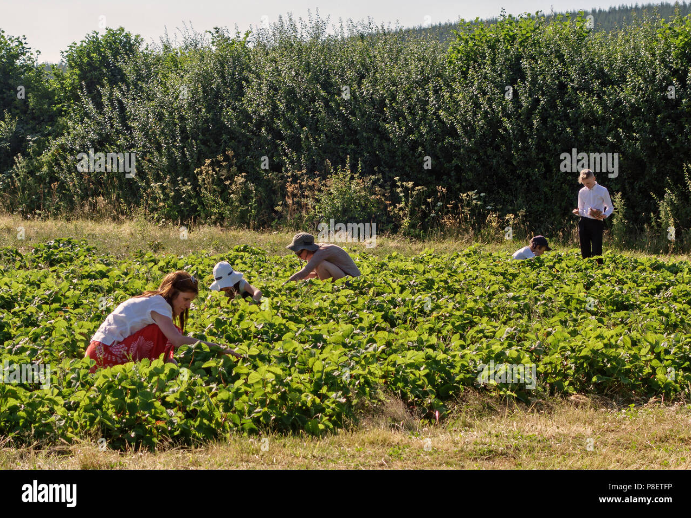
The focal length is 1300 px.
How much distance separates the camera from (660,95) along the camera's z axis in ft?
84.7

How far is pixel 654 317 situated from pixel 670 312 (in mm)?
207

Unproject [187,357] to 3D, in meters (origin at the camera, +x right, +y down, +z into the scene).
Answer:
(-1.28, 0.80, 10.51)

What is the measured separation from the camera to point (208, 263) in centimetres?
1921

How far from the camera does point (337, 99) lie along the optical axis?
105 feet

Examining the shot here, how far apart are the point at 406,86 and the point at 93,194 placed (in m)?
11.1

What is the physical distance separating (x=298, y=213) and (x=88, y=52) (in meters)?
18.5

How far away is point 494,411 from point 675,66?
1719cm

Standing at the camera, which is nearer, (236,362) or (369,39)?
(236,362)

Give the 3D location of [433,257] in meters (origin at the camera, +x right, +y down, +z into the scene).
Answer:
(1.40, -0.02, 20.56)

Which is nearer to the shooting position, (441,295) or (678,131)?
(441,295)

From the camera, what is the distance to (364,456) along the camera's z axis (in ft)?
27.3

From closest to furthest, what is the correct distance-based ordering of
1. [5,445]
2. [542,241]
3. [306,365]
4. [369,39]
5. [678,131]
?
1. [5,445]
2. [306,365]
3. [542,241]
4. [678,131]
5. [369,39]

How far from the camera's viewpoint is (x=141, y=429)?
336 inches

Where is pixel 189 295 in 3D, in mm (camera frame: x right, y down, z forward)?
(-1335, 313, 11087)

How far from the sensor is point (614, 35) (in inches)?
1165

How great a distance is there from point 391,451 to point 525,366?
2485mm

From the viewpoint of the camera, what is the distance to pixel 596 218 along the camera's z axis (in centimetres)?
2140

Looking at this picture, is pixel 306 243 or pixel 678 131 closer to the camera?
pixel 306 243

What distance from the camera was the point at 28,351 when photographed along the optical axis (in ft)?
36.5

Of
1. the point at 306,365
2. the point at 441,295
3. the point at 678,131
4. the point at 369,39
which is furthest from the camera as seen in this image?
the point at 369,39

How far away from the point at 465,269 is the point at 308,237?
2612 mm

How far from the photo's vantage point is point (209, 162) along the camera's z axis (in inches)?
1312
